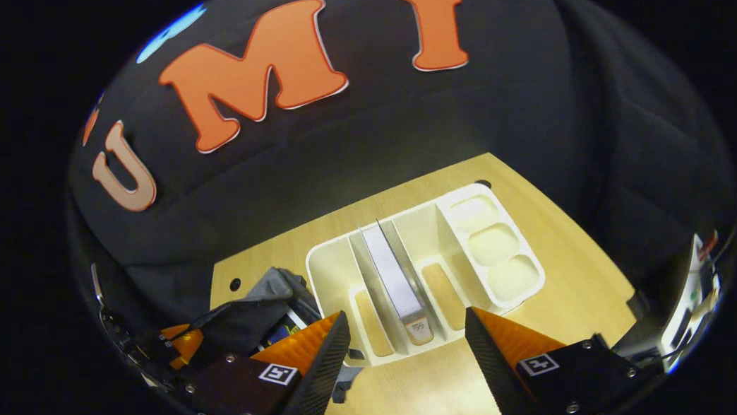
- Tell me how far into the scene the surface at (319, 338) sits, measured from the camera. No need to be exact.
- 10cm.
- How far is the surface at (226, 293) from where the picture was taken? No need to be exact.
- 61cm.
- Quick one: the surface at (245, 144) or the surface at (481, 121), which is farther out from the camera?
- The surface at (481, 121).
